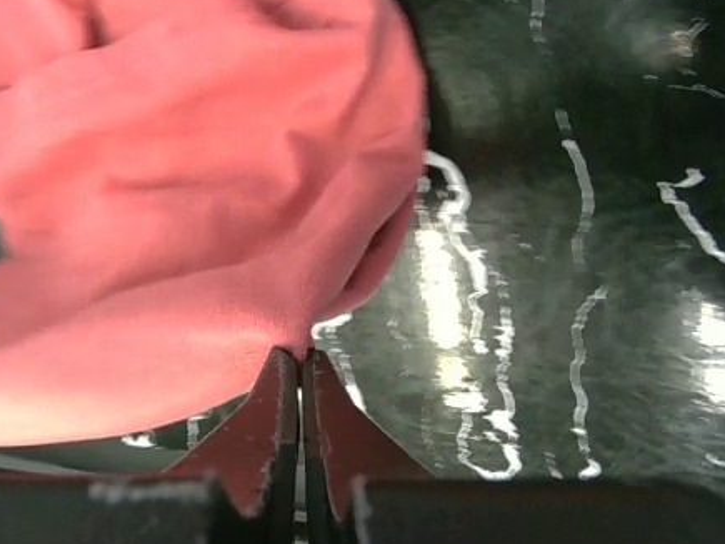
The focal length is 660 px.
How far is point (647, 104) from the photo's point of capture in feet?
0.67

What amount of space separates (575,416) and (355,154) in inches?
4.97

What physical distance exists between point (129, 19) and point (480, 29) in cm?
15.5

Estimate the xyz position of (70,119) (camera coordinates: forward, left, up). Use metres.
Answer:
(0.275, 0.128, 0.067)

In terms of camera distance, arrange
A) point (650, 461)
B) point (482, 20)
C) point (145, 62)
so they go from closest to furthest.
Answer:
point (482, 20) → point (650, 461) → point (145, 62)

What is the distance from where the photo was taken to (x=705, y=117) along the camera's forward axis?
200mm

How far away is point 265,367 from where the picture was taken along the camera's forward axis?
5.13 inches

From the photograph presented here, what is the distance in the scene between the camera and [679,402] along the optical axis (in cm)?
22.9

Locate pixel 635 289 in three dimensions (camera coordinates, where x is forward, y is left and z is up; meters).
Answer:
(0.224, -0.090, -0.006)

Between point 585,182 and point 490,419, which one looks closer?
point 585,182

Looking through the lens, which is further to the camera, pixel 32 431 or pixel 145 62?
pixel 145 62

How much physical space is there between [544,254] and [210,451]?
6.72 inches

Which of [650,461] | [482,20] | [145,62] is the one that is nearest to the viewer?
[482,20]

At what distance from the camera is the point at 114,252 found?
26.9cm

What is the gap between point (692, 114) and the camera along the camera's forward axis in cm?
20.1

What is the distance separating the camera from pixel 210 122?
0.852ft

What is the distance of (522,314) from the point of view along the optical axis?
244mm

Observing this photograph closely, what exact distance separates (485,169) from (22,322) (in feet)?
0.62

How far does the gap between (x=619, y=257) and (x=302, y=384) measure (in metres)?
0.14

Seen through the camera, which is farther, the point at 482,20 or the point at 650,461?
the point at 650,461

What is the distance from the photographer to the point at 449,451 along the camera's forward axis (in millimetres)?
276

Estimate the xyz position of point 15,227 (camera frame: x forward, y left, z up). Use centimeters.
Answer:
(31.4, 17.4, 2.2)

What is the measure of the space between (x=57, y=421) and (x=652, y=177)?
21.1 cm
